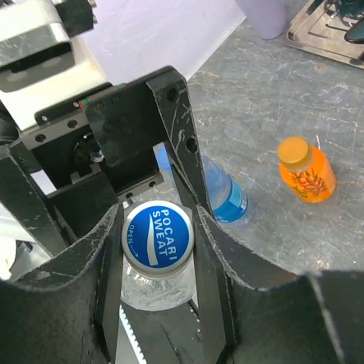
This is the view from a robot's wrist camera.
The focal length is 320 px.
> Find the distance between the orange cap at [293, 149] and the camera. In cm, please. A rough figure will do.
40 cm.
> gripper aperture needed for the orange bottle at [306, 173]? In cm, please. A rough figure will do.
6 cm.
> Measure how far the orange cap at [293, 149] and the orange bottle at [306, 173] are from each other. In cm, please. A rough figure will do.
4 cm.
